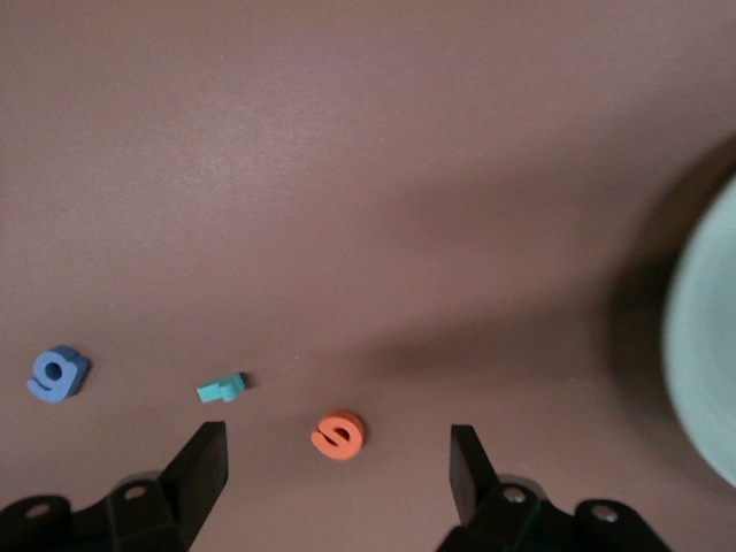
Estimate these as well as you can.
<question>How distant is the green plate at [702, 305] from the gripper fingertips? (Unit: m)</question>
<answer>~0.17 m</answer>
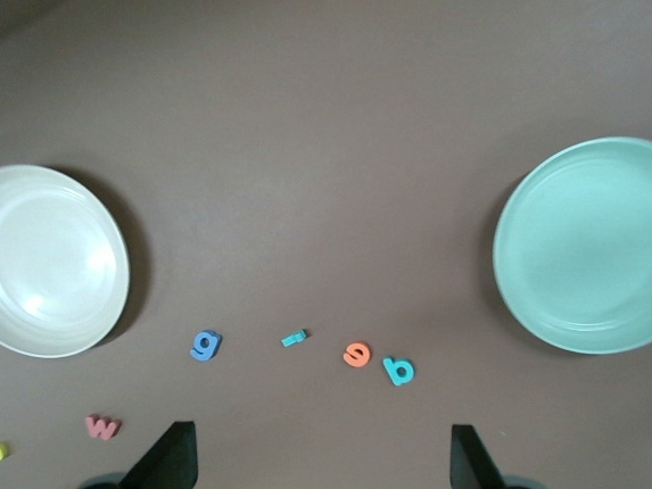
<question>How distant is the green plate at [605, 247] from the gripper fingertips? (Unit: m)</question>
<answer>~0.37 m</answer>
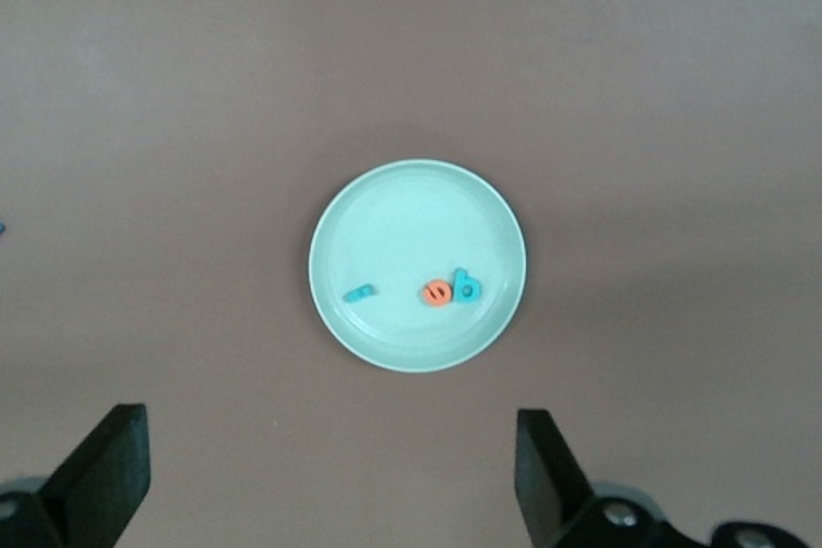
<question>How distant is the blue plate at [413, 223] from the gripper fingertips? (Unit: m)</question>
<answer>~0.43 m</answer>
